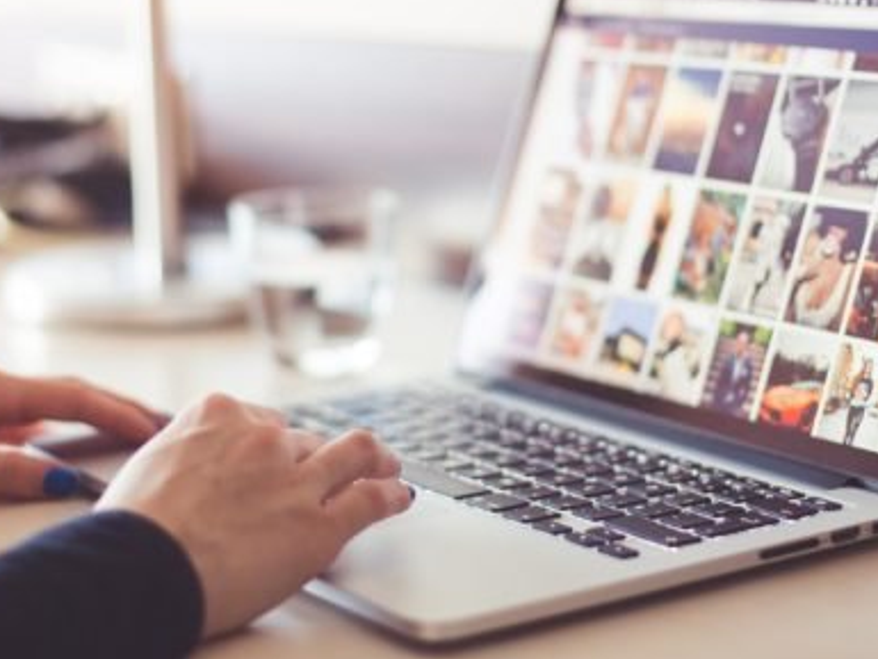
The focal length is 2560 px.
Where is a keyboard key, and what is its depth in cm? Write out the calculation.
Pixel: (653, 532)
Endpoints: (612, 521), (696, 541)
Size in pixels = sqrt((696 - 612)^2 + (541 - 521)^2) = 86 px
Actual size: about 3.2 cm
Distance from the camera = focal length * actual size / size in pixels = 2560 * 3.2 / 86 = 95.3 cm
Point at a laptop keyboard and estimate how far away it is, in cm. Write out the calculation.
Pixel: (557, 473)
Endpoints: (293, 409), (831, 509)
Size in pixels = sqrt((831 - 293)^2 + (509 - 409)^2) = 547 px
Actual size: about 21.8 cm
Distance from the camera = focal length * actual size / size in pixels = 2560 * 21.8 / 547 = 102.0 cm
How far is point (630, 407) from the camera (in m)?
1.097
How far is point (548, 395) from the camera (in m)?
1.138
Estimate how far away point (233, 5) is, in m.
1.715
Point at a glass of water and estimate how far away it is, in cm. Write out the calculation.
Pixel: (318, 272)
Endpoints: (299, 188), (340, 375)
Size in pixels = sqrt((340 - 299)^2 + (375 - 188)^2) = 191 px
Actual size: about 9.6 cm
Distance from the camera = focal length * actual size / size in pixels = 2560 * 9.6 / 191 = 128.7 cm
